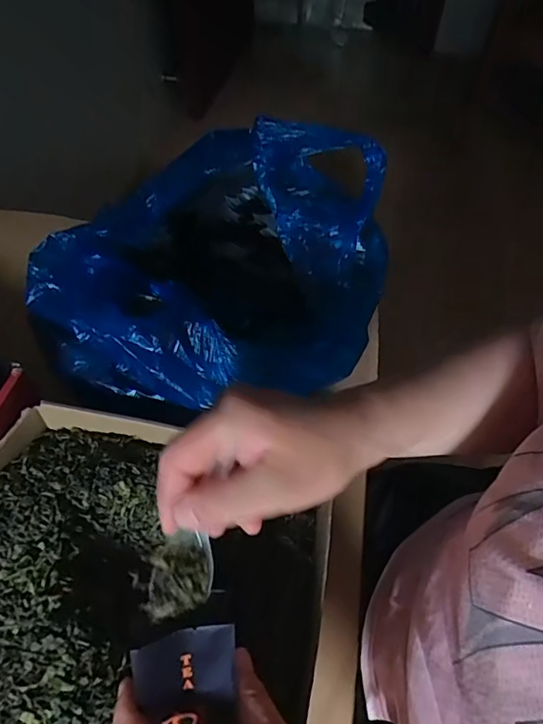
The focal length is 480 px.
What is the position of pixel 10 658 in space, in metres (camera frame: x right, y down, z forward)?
(-0.170, 0.194, 0.316)

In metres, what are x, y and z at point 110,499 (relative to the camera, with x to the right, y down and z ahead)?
(-0.131, 0.112, 0.394)

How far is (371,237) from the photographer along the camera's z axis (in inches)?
22.55

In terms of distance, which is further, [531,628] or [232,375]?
[232,375]

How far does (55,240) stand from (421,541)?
434 mm

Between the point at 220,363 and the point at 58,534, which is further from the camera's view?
the point at 220,363

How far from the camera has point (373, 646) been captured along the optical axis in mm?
402

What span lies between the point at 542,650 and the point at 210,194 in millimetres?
584

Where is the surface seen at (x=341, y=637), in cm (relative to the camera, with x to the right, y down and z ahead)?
(6.2, 24.4, 42.8)

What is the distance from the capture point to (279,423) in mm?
255

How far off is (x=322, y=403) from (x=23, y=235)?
593 mm

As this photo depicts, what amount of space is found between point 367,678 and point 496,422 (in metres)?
0.24

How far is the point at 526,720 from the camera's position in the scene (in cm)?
21.1

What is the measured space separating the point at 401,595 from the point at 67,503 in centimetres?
28.7

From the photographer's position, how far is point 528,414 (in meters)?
0.35

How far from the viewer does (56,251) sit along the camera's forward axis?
435mm

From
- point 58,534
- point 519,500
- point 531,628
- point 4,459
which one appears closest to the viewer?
point 531,628

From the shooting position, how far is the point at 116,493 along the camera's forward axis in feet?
1.30

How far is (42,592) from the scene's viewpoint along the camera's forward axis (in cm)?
33.5

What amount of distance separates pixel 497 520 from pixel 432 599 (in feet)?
0.34

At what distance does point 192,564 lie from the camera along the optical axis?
27.0 centimetres

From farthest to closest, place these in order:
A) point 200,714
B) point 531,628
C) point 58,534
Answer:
1. point 58,534
2. point 200,714
3. point 531,628

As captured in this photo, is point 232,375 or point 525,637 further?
point 232,375
